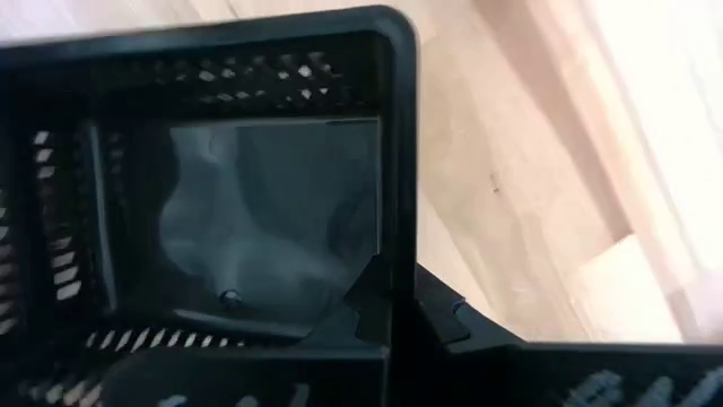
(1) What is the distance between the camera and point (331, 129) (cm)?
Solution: 16.5
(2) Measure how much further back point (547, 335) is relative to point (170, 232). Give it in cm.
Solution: 2.9
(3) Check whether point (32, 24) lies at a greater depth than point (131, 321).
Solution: No
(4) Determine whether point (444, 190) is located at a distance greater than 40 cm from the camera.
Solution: No
